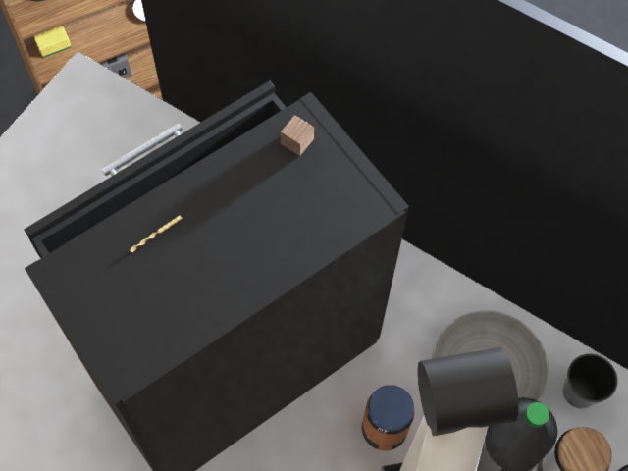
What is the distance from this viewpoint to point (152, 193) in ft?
4.21

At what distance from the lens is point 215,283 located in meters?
1.24

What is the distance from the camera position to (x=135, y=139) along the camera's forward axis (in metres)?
1.88

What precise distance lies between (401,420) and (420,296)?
0.947ft

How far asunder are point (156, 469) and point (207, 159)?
0.48 meters

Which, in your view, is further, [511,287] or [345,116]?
[511,287]

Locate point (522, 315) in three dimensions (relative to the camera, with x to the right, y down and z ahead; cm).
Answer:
(35.4, 13.6, 175.1)

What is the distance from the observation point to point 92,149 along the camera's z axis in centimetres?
187.2

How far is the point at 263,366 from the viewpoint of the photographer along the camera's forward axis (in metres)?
1.42

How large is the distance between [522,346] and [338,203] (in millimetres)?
576

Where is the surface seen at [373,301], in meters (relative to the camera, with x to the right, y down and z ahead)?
(0.087, 0.097, 1.511)

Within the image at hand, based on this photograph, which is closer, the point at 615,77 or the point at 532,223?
the point at 615,77

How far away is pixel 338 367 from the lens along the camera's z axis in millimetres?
1692

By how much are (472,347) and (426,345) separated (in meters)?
0.08

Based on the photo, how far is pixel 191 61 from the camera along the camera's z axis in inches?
86.15

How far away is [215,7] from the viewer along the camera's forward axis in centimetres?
195.0

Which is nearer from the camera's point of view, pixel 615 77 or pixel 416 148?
pixel 615 77
